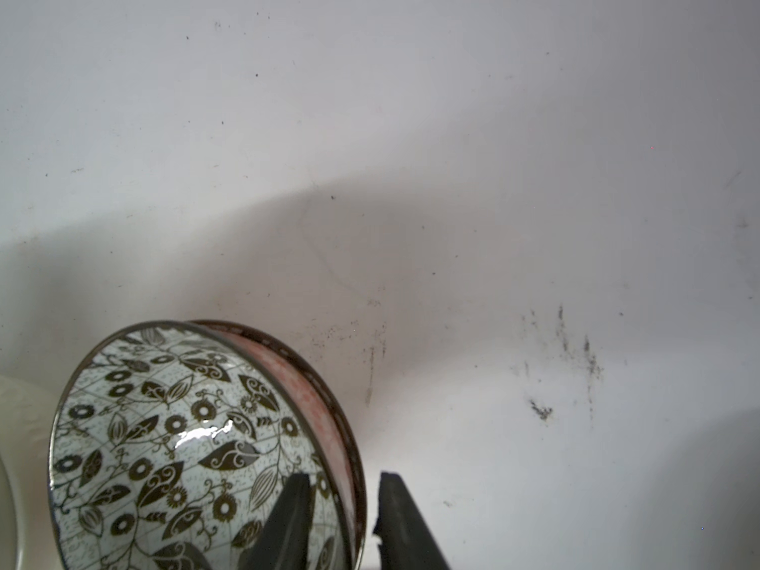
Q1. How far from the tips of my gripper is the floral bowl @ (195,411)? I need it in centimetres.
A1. It measures 8.0 centimeters.

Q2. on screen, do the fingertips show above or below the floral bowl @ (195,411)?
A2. In the photo, the fingertips are below the floral bowl @ (195,411).

